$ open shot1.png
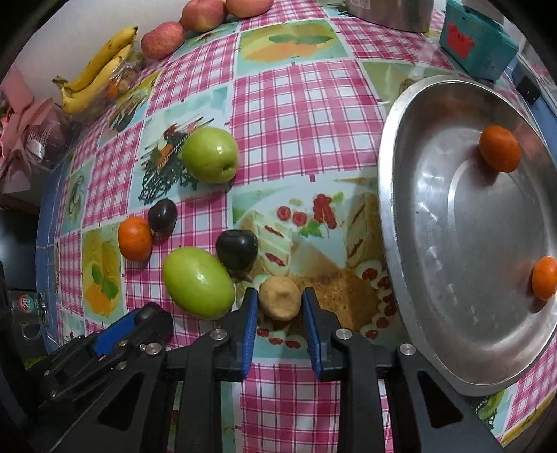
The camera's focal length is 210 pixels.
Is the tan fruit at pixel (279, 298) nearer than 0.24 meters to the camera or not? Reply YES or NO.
YES.
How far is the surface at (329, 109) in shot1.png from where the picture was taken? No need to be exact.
Roughly 0.14 meters.
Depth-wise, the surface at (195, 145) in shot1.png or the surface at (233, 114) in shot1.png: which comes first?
The surface at (195, 145) in shot1.png.
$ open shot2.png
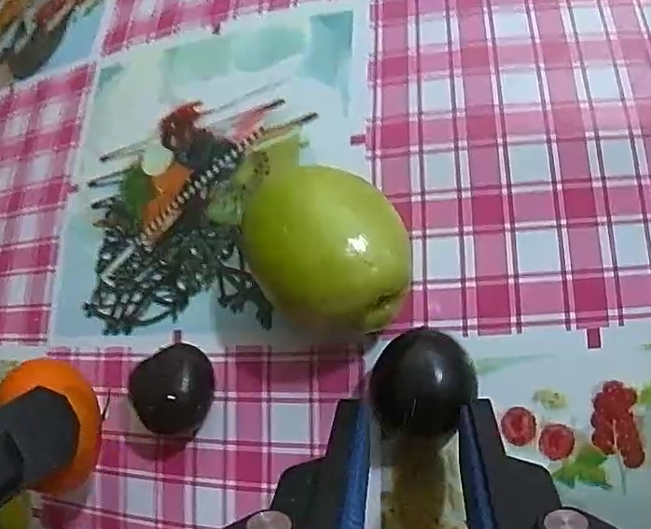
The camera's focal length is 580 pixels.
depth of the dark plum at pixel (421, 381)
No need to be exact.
Roughly 0.13 meters.
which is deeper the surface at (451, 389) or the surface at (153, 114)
The surface at (153, 114).
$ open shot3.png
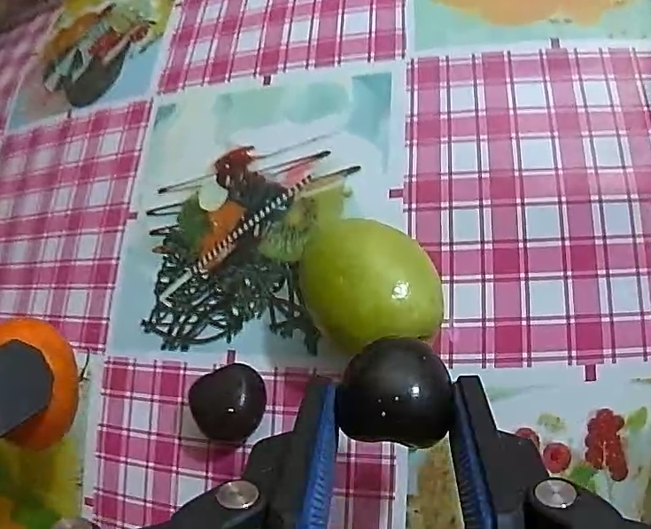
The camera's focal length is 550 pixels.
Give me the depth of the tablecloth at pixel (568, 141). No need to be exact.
Roughly 0.18 meters.
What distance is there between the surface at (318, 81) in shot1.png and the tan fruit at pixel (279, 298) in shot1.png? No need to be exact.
Roughly 0.18 meters.
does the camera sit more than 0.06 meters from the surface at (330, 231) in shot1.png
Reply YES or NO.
YES.
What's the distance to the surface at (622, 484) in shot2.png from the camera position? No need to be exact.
Roughly 0.12 meters.
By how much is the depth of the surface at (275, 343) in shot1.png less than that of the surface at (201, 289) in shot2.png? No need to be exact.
0.05 meters.
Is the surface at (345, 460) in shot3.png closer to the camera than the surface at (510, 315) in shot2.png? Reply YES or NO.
NO.
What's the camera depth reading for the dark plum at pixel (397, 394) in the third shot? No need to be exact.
Roughly 0.11 meters.
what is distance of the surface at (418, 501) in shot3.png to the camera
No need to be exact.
Roughly 0.16 meters.
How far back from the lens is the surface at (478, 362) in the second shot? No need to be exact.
Roughly 0.15 meters.
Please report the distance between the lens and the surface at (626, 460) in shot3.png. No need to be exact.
Roughly 0.14 meters.
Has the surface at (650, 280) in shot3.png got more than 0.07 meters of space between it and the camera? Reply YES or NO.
YES.
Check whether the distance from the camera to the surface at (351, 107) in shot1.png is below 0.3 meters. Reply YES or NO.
YES.
